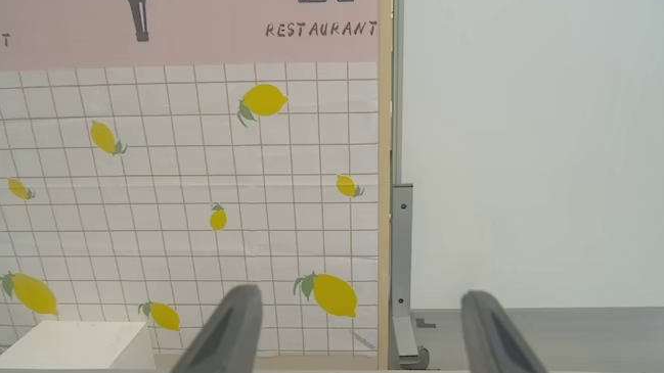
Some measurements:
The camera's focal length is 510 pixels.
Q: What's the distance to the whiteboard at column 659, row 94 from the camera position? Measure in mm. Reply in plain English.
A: Along the camera's viewing axis, the whiteboard at column 659, row 94 is 944 millimetres out.
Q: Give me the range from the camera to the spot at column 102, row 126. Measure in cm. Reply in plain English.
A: In camera coordinates, the spot at column 102, row 126 has a depth of 87.9 centimetres.
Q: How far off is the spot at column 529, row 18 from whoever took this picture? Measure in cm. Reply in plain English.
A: The spot at column 529, row 18 appears at a camera distance of 93.4 centimetres.
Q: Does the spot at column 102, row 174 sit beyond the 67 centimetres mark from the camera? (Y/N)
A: Y
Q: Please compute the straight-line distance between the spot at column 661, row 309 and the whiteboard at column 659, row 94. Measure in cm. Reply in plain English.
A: The segment joining the spot at column 661, row 309 and the whiteboard at column 659, row 94 has a length of 46.2 centimetres.
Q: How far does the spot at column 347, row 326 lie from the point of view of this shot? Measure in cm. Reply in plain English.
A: Seen from the camera, the spot at column 347, row 326 lies at a depth of 93.3 centimetres.
